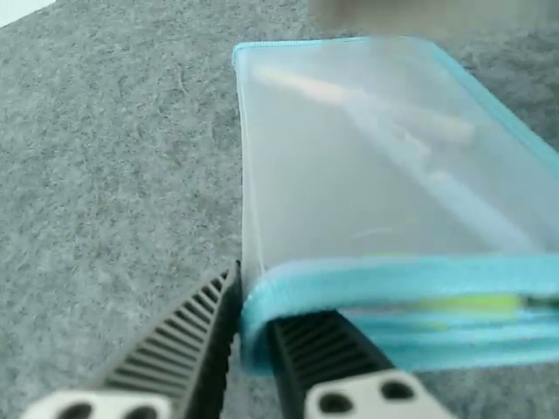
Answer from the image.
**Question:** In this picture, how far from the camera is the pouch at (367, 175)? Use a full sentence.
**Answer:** The z-distance from the camera to the pouch at (367, 175) is 7.2 inches.

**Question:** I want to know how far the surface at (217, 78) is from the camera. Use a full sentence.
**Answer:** The depth at the surface at (217, 78) is 9.8 inches.

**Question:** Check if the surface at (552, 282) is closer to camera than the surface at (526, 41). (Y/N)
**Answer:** Y.

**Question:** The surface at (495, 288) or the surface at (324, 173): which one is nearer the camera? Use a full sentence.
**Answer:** Depth-wise, of the surface at (495, 288) and the surface at (324, 173), the nearer is the surface at (495, 288).

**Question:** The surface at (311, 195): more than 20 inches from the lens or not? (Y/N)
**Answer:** N.

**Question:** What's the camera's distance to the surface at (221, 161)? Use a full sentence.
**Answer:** The surface at (221, 161) has a depth from the camera of 8.7 inches.

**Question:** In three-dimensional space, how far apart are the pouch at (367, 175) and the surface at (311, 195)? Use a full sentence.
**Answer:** Measured point to point, the pouch at (367, 175) and the surface at (311, 195) are 1.1 inches apart.

